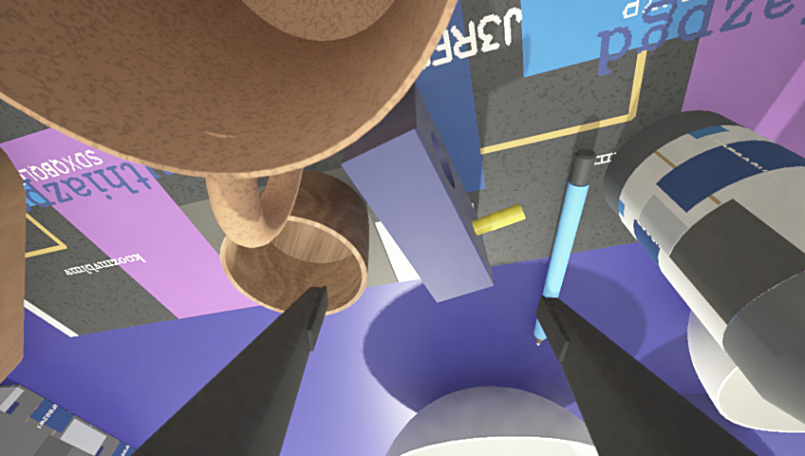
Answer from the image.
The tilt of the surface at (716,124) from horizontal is 89°.
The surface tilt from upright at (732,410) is 2°.
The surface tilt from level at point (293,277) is 85°.
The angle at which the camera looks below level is 51°.
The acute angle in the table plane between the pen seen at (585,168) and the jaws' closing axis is 81°.
